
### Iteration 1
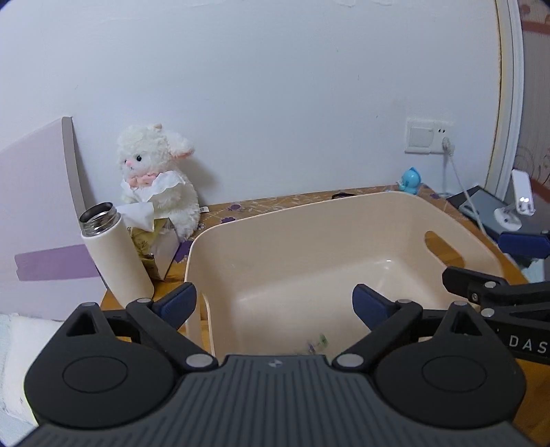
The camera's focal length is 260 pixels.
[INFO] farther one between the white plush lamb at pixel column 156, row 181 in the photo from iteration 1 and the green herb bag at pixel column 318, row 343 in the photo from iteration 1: The white plush lamb.
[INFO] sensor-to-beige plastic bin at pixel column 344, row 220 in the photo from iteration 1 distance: 33.1 cm.

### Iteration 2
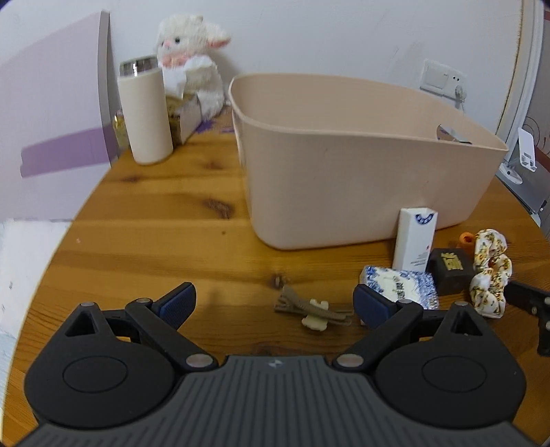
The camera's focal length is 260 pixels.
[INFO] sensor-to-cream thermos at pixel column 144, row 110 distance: 28.6 cm.
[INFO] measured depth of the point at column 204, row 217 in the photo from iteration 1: 54.3 cm.

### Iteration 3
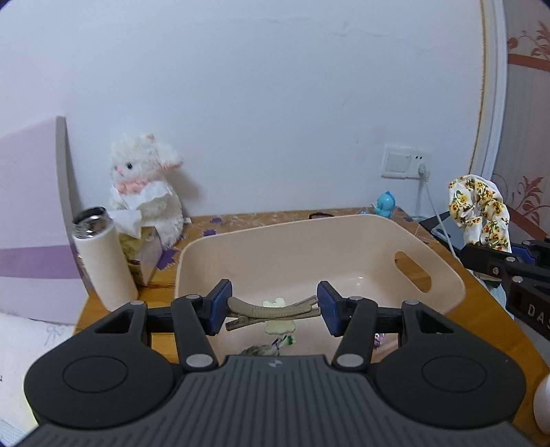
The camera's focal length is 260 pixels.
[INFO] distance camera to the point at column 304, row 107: 52.0 cm.
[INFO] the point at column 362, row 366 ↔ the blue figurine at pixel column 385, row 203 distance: 59.2 cm.
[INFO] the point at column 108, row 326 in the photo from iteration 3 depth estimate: 7.4 cm.
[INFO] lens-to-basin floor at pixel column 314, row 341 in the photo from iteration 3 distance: 30.9 cm.

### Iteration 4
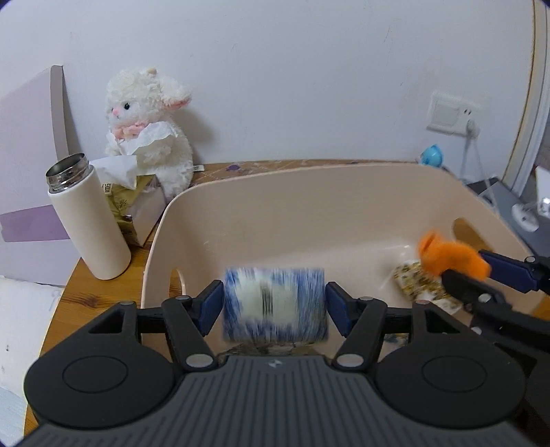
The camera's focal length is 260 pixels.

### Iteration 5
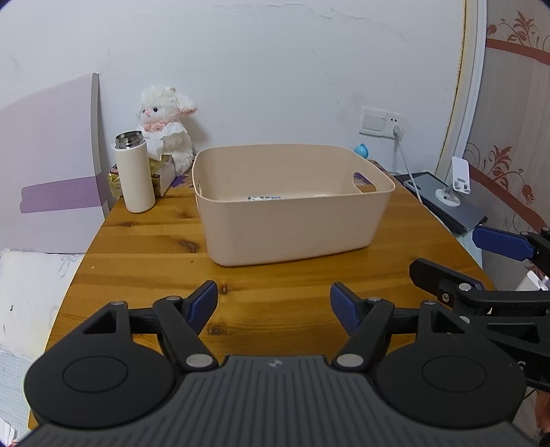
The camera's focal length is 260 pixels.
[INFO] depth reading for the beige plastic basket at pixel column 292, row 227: 32.3 cm.
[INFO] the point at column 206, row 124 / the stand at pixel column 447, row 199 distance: 78.0 cm.
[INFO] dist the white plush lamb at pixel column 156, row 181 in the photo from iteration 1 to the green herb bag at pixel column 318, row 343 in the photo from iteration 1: 36.5 cm.
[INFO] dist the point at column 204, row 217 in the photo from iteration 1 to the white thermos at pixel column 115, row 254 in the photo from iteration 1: 27.0 cm.
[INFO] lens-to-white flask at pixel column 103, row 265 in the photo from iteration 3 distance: 28.7 cm.
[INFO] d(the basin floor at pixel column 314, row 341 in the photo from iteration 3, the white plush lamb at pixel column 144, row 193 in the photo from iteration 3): 37.2 cm.
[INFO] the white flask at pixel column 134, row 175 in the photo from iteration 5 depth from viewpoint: 42.2 cm.
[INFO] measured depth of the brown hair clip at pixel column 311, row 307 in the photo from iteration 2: 18.4 cm.
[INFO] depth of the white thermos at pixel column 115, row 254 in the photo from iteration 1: 28.3 cm.
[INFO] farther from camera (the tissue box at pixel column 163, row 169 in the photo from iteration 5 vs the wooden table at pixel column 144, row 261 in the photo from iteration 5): The tissue box.
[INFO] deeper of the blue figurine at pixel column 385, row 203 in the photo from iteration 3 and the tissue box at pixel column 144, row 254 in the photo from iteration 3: The blue figurine.
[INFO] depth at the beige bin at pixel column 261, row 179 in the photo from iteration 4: 23.0 cm.
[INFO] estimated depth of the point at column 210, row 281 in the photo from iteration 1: 28.5 cm.
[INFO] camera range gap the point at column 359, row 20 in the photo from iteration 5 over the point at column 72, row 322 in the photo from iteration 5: 28.4 cm.
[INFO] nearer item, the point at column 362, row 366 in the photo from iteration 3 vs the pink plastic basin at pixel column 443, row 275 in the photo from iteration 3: The point at column 362, row 366 in the photo from iteration 3.
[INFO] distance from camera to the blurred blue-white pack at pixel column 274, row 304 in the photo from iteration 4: 13.1 cm.
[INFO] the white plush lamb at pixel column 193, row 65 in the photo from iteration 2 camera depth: 38.4 cm.
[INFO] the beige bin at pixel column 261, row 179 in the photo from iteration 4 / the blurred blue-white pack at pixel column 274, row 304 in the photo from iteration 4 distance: 13.0 cm.
